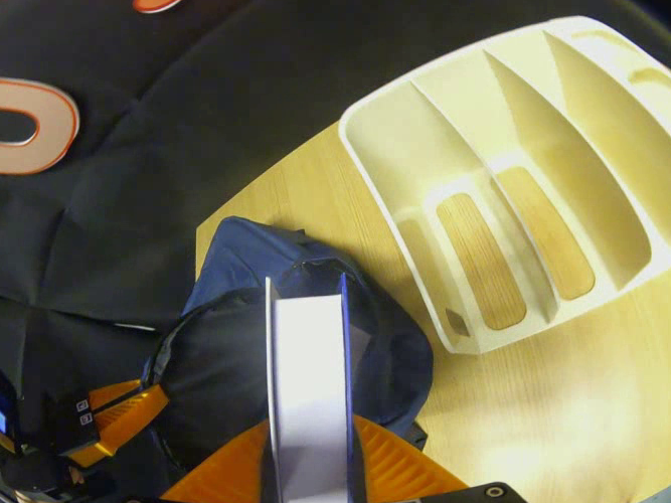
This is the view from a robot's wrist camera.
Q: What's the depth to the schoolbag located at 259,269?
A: The schoolbag located at 259,269 sits about 41.5 cm away.
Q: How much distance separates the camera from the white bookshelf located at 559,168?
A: The camera is 30.6 cm from the white bookshelf located at 559,168.
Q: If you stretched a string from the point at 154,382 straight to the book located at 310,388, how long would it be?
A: About 17.0 cm, straight-line.
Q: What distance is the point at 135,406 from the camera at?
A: The point at 135,406 sits about 17.4 cm away.
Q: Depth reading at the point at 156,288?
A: 75.9 cm.
